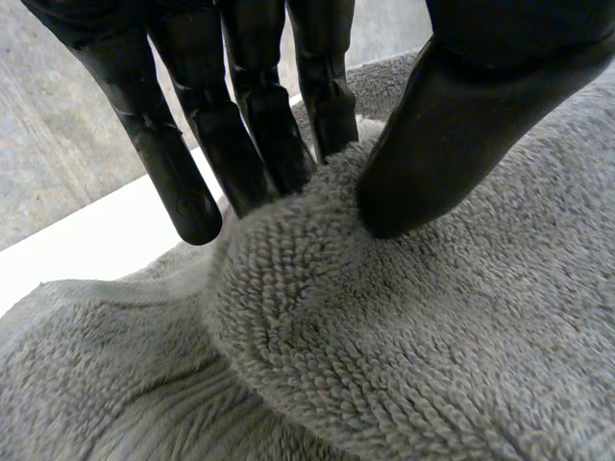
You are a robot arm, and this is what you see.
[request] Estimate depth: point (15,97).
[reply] 46 cm
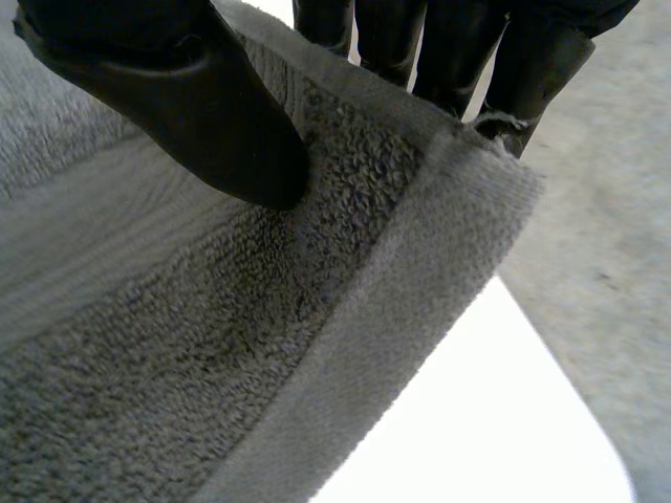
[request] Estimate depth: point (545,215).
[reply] 53 cm
